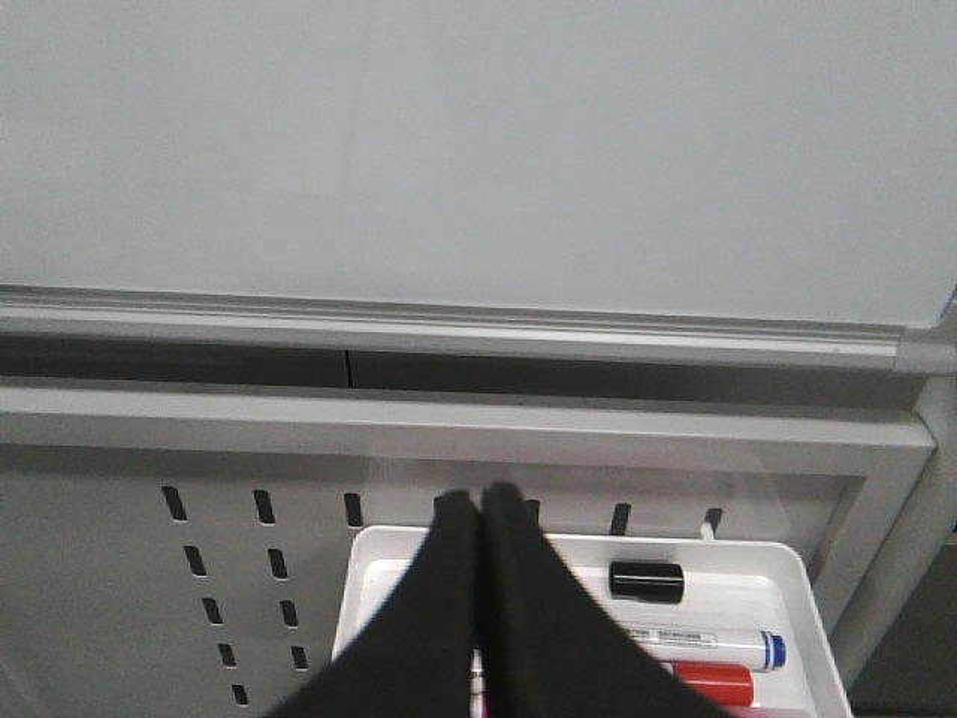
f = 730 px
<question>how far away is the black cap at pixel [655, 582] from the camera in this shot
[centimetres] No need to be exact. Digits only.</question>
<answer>33</answer>
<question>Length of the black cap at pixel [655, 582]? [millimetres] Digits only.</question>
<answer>33</answer>
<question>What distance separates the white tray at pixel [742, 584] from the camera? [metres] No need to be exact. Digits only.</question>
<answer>0.33</answer>
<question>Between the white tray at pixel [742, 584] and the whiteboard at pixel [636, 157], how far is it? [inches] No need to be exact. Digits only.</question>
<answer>8</answer>
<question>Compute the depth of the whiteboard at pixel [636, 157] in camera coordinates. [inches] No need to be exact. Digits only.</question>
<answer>9</answer>
